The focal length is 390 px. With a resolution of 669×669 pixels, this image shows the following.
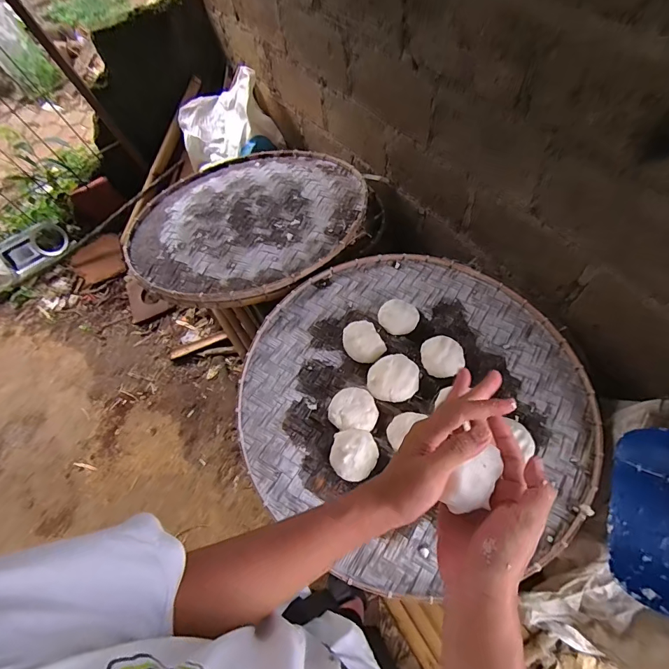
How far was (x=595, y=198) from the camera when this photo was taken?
70.5 centimetres

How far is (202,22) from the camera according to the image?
5.001 feet

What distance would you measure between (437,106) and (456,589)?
912 mm

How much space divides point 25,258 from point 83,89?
0.763 metres

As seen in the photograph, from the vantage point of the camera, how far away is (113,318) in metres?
1.696

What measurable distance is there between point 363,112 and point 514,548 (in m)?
1.115

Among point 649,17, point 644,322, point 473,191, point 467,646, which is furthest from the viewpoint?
point 473,191

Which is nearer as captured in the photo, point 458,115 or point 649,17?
point 649,17

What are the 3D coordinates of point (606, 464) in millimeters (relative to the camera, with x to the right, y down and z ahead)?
(497, 237, 713)

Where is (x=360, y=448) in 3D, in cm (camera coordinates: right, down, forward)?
(4.7, 21.0, 72.0)

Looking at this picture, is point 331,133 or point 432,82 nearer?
point 432,82

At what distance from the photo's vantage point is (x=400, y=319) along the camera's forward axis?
2.866 ft

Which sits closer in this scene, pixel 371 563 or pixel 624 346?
pixel 371 563

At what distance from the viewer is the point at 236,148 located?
1.435 m

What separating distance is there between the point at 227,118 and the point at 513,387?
141.5cm

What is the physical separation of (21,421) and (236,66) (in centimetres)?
158.4

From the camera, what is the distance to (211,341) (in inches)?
64.14

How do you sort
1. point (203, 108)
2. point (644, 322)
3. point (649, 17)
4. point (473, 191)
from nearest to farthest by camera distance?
point (649, 17) → point (644, 322) → point (473, 191) → point (203, 108)

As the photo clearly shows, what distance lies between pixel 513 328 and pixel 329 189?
0.643m

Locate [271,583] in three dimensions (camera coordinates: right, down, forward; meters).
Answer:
(-0.056, 0.224, 0.351)

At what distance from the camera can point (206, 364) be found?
1.580 metres

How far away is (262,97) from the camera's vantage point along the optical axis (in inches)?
58.17

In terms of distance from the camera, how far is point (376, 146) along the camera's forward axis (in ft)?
3.698
